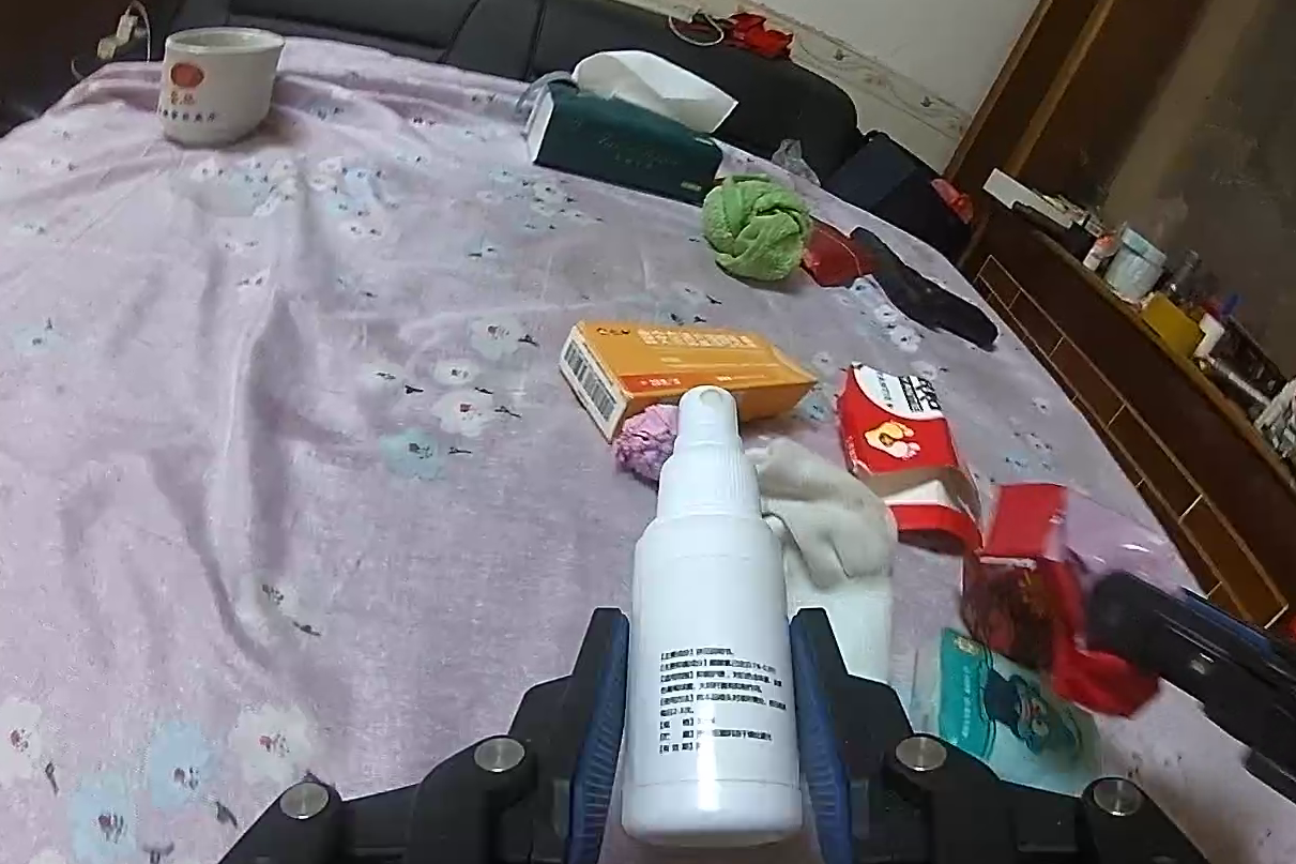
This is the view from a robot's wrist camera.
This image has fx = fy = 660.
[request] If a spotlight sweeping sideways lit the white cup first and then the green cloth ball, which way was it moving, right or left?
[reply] right
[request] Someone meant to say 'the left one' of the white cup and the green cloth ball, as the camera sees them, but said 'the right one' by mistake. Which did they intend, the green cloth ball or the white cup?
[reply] the white cup
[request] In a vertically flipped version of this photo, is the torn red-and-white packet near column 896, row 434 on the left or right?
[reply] right
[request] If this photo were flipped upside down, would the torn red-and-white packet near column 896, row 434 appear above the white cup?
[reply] yes
